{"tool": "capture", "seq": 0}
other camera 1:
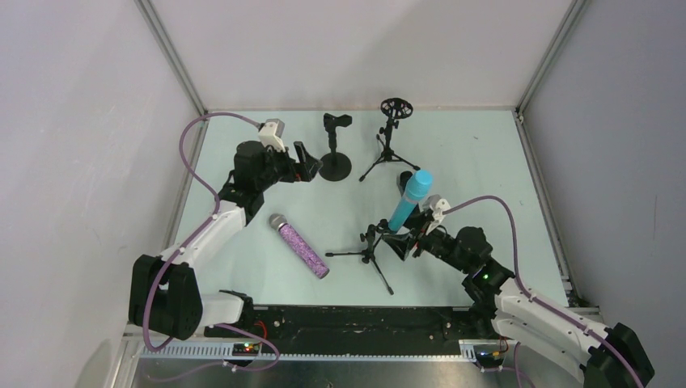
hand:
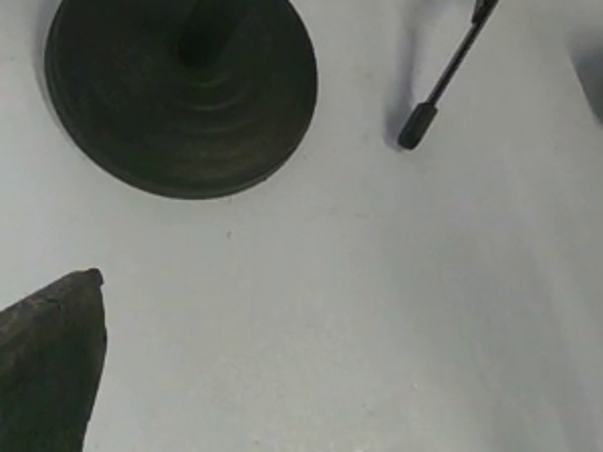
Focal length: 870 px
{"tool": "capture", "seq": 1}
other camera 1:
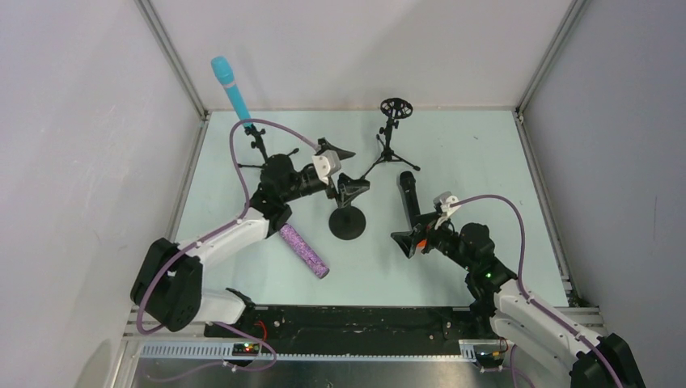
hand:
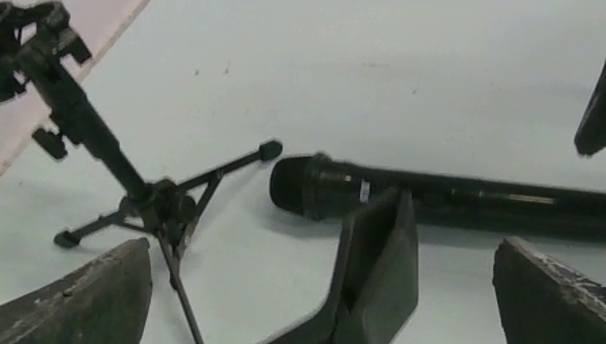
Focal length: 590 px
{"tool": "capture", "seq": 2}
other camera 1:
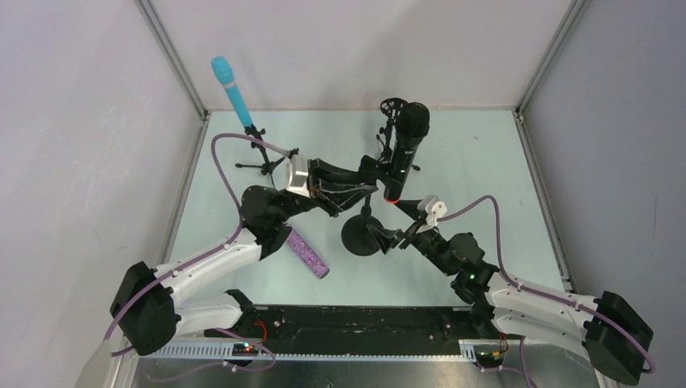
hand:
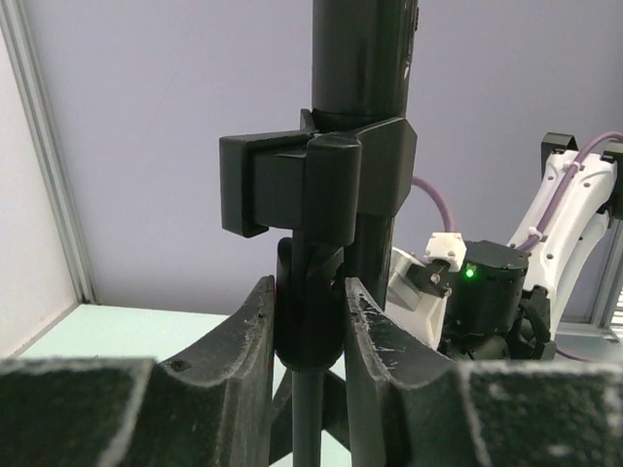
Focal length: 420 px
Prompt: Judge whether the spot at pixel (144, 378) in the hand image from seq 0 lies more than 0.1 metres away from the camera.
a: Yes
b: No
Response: a

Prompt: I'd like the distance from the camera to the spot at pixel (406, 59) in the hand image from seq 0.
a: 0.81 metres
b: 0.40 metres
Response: b

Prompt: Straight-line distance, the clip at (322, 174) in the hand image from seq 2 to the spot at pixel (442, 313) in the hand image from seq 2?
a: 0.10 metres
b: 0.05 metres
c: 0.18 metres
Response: c

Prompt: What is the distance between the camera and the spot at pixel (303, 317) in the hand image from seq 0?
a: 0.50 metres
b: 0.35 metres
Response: b

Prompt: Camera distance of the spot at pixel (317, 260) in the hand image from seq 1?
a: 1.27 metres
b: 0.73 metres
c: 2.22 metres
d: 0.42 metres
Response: d

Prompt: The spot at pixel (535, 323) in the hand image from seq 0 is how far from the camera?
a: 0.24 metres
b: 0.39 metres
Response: b

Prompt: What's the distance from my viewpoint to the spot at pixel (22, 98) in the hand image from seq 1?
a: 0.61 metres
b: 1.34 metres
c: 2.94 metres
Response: a

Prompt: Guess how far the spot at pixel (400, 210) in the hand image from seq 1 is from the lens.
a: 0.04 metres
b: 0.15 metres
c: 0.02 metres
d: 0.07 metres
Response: b

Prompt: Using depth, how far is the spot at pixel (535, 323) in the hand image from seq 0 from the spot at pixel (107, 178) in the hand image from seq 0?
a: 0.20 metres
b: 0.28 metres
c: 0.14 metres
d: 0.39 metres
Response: a

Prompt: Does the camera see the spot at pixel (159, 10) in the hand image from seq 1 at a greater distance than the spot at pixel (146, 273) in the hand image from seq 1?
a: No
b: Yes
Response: b

